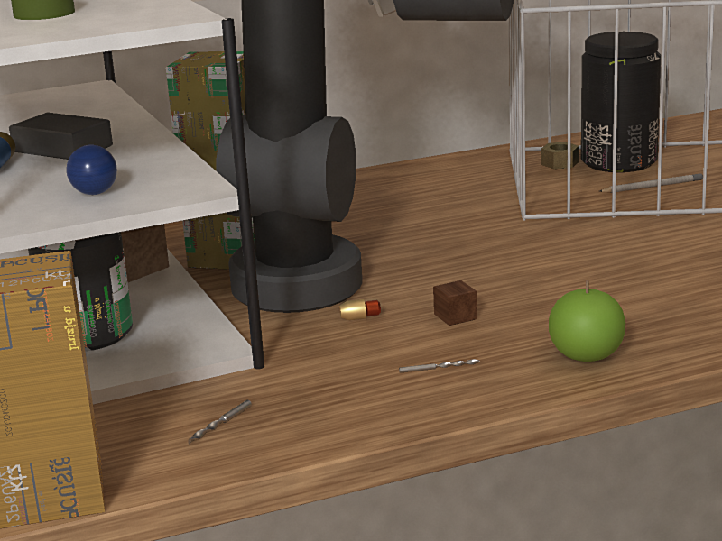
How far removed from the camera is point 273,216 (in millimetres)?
1188

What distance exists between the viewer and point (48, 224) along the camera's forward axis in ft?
3.27

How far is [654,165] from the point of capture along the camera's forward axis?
1.54 metres

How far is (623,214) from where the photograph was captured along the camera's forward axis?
138.0cm

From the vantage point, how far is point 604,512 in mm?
2051

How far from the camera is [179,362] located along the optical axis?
108.4 cm

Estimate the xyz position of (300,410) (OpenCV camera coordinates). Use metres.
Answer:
(-0.047, 0.108, 1.019)

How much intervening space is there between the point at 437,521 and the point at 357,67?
69.4 centimetres

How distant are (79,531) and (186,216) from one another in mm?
262

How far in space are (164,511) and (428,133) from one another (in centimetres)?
91.5

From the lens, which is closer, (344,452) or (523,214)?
(344,452)

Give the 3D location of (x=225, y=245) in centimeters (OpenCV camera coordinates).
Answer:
(-13.3, -2.4, 129.4)

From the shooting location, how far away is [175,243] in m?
1.38

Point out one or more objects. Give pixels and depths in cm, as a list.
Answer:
- block (60, 134): 114.9 cm
- pen (654, 183): 146.3 cm

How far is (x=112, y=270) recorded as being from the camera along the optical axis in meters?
1.10

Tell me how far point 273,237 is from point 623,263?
0.34 m

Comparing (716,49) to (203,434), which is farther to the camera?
(716,49)

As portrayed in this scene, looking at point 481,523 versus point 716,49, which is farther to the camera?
point 481,523
